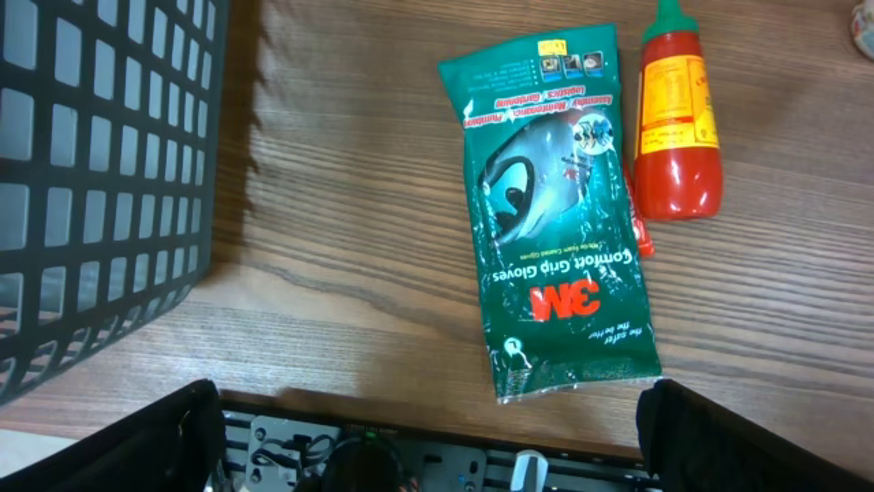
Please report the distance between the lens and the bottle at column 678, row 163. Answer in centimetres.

Around 32.4cm.

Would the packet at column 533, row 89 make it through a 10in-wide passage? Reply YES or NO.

YES.

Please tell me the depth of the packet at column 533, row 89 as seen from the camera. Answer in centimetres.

Looks like 34.0cm.

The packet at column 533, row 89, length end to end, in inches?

11.1in.

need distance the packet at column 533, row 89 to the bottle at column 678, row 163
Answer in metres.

Around 0.120m, point to point.

